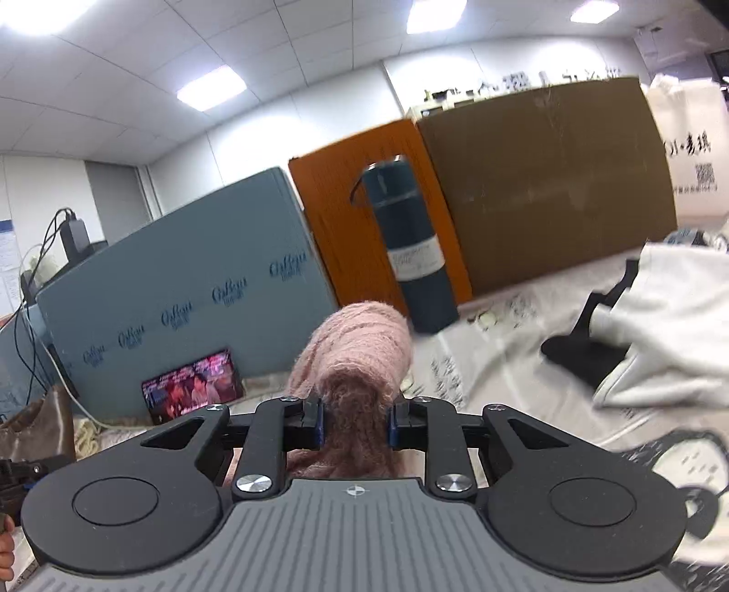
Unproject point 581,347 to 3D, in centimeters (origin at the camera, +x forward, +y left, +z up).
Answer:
(22.6, -17.7, -3.3)

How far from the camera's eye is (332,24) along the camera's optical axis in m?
2.231

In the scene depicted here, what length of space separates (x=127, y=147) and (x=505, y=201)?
3.964m

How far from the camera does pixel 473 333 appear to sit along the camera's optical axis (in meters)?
0.374

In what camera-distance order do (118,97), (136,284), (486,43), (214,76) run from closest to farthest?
(136,284) → (118,97) → (214,76) → (486,43)

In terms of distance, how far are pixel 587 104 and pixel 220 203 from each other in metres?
0.561

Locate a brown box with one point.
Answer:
[547, 182]

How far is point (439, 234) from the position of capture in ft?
1.528

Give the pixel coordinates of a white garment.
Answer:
(675, 318)

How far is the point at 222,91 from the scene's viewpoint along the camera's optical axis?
2.743 meters

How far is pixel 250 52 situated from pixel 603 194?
3056mm

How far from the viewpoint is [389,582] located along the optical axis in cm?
3.6

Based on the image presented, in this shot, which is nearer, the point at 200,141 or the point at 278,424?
the point at 278,424

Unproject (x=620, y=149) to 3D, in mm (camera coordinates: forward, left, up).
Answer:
(366, -406, 241)

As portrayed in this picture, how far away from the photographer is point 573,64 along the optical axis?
3.097 meters

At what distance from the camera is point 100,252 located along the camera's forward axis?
15.42 inches

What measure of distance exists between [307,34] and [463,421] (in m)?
3.324

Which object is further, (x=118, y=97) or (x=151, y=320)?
(x=118, y=97)

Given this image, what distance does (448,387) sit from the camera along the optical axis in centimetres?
26.7
